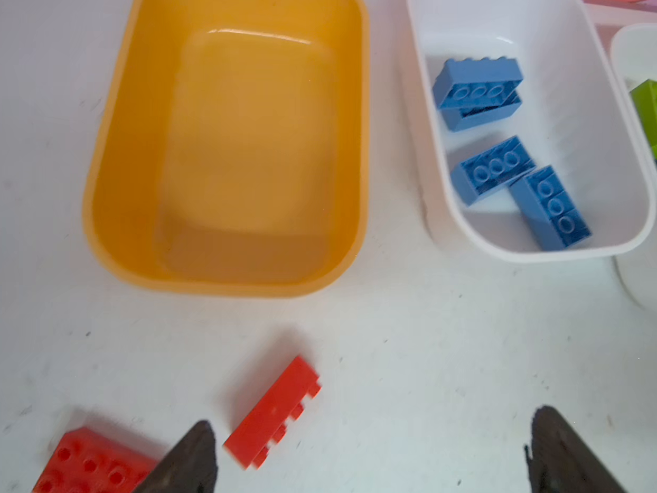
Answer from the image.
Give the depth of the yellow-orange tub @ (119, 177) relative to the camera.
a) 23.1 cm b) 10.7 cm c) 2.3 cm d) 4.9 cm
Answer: a
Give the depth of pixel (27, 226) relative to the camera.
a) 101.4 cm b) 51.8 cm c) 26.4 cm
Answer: c
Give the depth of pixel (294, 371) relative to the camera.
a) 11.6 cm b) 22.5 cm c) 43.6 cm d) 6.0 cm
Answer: b
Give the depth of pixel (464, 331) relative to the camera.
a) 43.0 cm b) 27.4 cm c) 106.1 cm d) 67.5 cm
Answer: b
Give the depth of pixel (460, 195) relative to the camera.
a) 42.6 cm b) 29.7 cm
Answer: b
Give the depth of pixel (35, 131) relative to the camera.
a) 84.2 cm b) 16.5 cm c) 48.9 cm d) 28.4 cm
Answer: d
